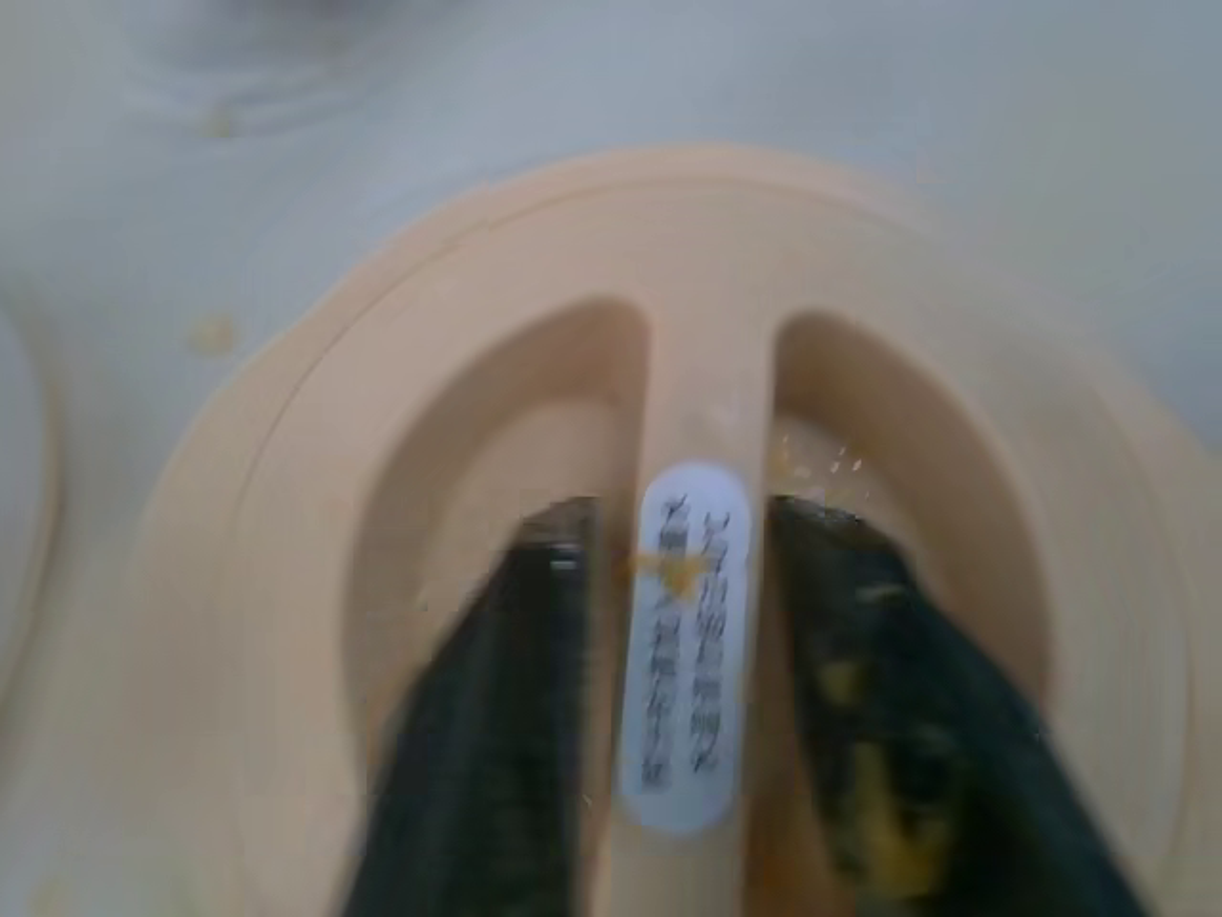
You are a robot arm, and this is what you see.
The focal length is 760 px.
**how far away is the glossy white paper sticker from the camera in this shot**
The camera is 8.3 centimeters from the glossy white paper sticker.

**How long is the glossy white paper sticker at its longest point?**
I make the glossy white paper sticker about 4.2 centimeters.

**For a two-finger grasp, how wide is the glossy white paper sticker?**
1.3 centimeters

